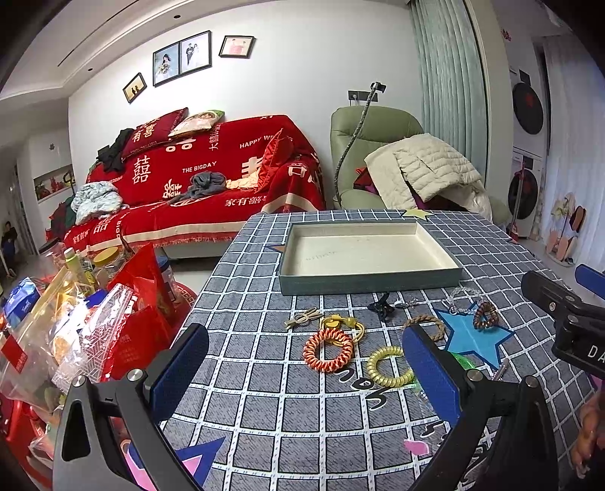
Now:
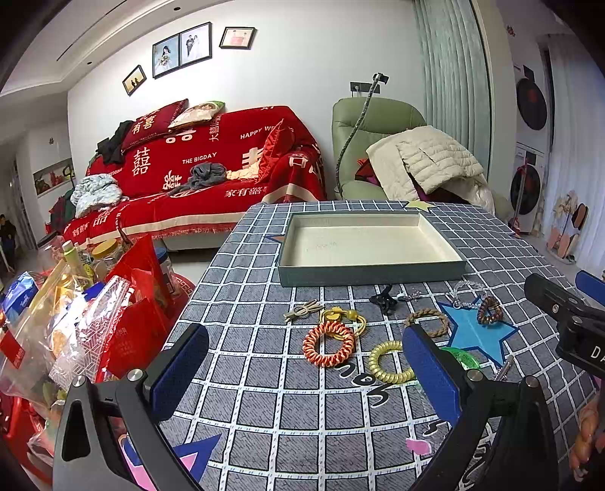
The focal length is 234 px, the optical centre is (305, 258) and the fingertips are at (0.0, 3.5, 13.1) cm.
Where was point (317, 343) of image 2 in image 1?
[317, 349]
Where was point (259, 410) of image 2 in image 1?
[261, 413]
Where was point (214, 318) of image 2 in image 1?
[217, 326]
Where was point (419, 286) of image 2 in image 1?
[416, 294]
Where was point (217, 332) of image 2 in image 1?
[220, 339]
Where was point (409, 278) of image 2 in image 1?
[407, 285]
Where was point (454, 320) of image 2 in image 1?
[450, 326]
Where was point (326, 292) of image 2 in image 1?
[326, 301]
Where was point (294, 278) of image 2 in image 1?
[294, 287]
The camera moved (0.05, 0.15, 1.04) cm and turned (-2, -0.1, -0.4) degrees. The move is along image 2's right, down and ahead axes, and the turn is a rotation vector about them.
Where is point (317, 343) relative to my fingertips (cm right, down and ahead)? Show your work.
In image 1: (317, 349)
Lens distortion: small
Without the rotation = (317, 349) rotated by (2, 0.1, 0.4) degrees = (317, 340)
Shift in y = 340 - 343 = -3 px, too small to triangulate
Depth by eye: about 24.6 cm
Right of the camera: about 1.4 cm
Down from the camera: about 9.4 cm
From the fingertips = (right, down, depth) - fingertips = (1.4, 9.4, 24.6) - (0.0, 3.5, 13.1) = (1.4, 5.9, 11.5) cm
Between the fingers? no
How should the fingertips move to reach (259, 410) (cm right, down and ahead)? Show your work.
In image 1: (261, 413)
Lens distortion: too large to triangulate
Depth by eye: about 17.8 cm
Right of the camera: about -4.2 cm
Down from the camera: about 13.9 cm
From the fingertips = (right, down, depth) - fingertips = (-4.2, 13.9, 17.8) - (0.0, 3.5, 13.1) = (-4.2, 10.4, 4.7) cm
Between the fingers? no
